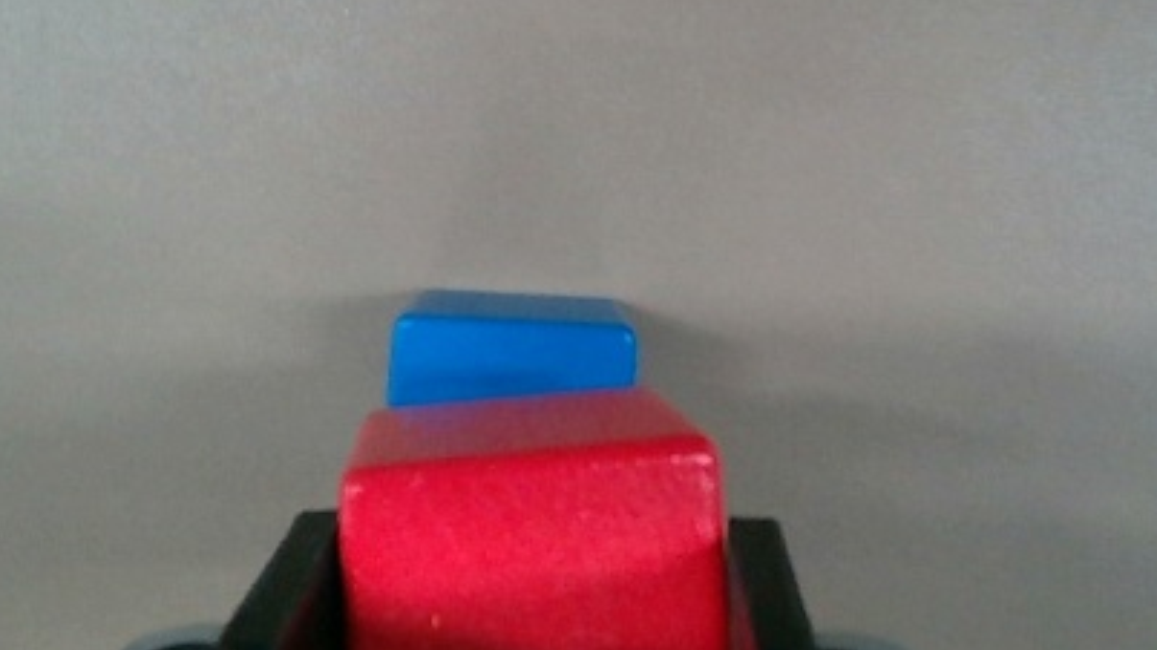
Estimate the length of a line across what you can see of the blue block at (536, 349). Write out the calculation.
Actual size ≈ 4.8 cm
Opposite edges: (389, 349), (637, 349)
Size in pixels = 637 - 389 = 248 px
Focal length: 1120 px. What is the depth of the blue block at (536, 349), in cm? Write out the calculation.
Depth = focal length · actual size / size in pixels = 1120 · 4.8 / 248 = 21.7 cm
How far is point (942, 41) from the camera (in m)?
0.276
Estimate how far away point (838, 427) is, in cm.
27.6
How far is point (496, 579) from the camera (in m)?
0.143
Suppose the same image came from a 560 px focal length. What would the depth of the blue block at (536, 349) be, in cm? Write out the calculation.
Depth = focal length · actual size / size in pixels = 560 · 4.8 / 248 = 10.8 cm
